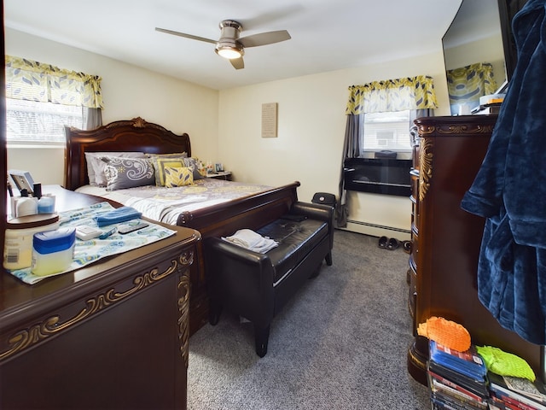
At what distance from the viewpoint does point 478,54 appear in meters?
1.70

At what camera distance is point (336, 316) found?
203 centimetres

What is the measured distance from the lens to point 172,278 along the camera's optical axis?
2.57 ft

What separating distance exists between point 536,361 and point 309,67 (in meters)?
3.88

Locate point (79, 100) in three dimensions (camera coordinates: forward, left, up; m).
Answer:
(3.17, 2.41, 1.30)

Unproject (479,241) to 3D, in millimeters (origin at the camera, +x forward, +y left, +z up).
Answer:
(1231, -1003, -176)

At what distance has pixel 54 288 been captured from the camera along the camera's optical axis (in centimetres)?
53

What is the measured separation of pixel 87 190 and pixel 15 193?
206 cm

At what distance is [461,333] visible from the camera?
1265mm

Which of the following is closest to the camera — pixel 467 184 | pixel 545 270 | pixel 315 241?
pixel 545 270

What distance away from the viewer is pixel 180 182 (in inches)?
129

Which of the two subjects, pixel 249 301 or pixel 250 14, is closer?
pixel 249 301

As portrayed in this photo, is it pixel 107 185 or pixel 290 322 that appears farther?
pixel 107 185

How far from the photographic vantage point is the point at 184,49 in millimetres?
3166

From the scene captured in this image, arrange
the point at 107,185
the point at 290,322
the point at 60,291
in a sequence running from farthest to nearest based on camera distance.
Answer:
the point at 107,185 > the point at 290,322 > the point at 60,291

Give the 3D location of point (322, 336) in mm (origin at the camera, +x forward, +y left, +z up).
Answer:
(1807, -349, -931)

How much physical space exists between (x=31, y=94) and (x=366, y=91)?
13.5 feet

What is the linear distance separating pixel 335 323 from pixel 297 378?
1.96 feet

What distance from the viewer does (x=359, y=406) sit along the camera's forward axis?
51.5 inches

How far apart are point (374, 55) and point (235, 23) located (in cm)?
192

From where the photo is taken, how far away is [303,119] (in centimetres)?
430

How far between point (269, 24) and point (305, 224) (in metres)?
2.07

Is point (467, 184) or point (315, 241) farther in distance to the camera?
point (315, 241)
